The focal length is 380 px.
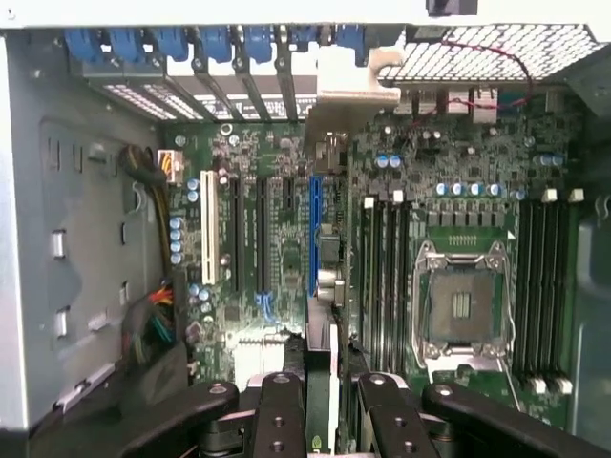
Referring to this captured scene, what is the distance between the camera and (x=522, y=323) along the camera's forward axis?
11.57 inches

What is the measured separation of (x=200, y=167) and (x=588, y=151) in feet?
0.973

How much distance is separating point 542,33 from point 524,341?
0.742ft

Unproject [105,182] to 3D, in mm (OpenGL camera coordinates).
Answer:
(-117, 30, -219)

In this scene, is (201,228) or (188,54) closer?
(188,54)

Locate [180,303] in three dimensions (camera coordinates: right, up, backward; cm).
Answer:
(-9.4, -5.4, -28.5)

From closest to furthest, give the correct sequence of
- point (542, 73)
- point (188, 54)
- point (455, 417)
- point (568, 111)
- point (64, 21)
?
point (455, 417) → point (64, 21) → point (188, 54) → point (542, 73) → point (568, 111)

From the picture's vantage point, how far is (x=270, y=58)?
0.575ft

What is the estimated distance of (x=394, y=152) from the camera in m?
0.290

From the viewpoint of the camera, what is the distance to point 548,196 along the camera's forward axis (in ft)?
0.896

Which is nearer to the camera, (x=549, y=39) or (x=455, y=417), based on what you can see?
(x=455, y=417)

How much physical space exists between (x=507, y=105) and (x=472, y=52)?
10.1 cm

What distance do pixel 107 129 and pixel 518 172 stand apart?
29.2 centimetres

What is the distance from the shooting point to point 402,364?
0.298 m

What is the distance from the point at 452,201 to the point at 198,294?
0.212m

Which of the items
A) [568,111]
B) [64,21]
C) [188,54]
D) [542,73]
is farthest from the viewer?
[568,111]

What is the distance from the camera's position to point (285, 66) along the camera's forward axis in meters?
0.182

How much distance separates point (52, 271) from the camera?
0.573ft

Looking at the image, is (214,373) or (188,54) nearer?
(188,54)

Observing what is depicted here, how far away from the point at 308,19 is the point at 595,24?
4.49 inches

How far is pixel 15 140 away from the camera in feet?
0.498

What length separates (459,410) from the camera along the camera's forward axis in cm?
9.1

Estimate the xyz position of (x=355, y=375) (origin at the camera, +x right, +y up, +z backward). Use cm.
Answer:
(1.6, -4.4, -11.6)
